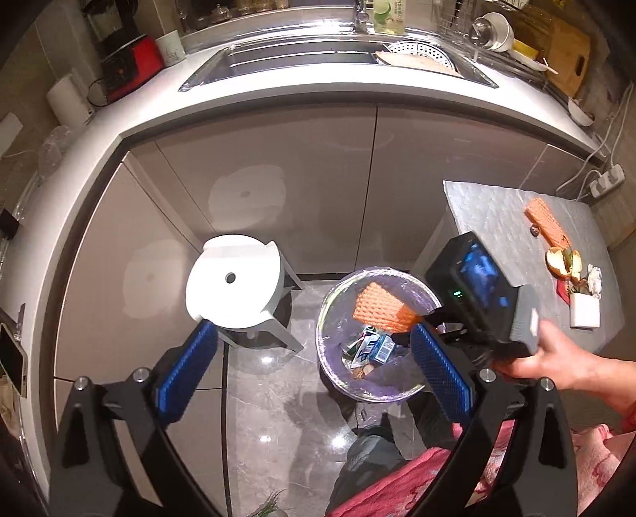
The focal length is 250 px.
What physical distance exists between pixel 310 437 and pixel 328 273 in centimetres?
70.5

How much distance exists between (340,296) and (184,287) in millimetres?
476

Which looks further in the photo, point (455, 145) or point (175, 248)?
point (175, 248)

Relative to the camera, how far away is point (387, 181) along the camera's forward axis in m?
0.528

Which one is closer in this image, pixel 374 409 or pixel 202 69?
pixel 202 69

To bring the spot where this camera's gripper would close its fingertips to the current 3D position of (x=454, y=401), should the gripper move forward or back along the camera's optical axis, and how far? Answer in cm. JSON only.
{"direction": "back", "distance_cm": 6.6}

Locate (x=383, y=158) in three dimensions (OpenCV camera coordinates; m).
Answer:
(0.146, -0.210, 0.466)

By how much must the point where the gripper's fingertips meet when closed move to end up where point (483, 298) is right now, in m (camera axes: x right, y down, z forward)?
(0.127, -0.005, 0.019)

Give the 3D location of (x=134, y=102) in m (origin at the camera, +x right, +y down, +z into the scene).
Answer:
(-0.485, -0.423, 0.425)

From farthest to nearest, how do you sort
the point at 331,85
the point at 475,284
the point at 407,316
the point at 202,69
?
the point at 202,69 → the point at 331,85 → the point at 407,316 → the point at 475,284

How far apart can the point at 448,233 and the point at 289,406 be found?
861mm

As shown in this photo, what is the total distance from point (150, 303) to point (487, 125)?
85.3 cm

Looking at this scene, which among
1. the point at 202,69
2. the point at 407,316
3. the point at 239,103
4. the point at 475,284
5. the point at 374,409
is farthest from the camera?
the point at 374,409

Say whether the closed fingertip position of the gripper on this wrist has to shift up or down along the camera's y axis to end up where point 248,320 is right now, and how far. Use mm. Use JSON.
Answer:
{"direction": "down", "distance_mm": 124}

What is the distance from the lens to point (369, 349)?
2.045 feet

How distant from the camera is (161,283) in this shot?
1.804 ft

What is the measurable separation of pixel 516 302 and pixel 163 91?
745 mm

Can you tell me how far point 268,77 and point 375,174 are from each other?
309 millimetres

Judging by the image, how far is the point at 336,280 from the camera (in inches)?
43.21

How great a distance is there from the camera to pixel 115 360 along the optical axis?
34.4 cm

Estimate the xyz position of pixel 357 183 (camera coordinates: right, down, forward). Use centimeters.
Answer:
(10.1, -17.4, 53.9)

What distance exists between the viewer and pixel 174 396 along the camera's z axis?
2.59 inches

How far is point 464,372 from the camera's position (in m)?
0.069

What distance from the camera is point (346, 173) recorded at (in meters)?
0.512

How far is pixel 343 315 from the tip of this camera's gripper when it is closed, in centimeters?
37.9

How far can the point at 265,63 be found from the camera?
61.4 centimetres

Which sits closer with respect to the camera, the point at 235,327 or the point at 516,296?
the point at 516,296
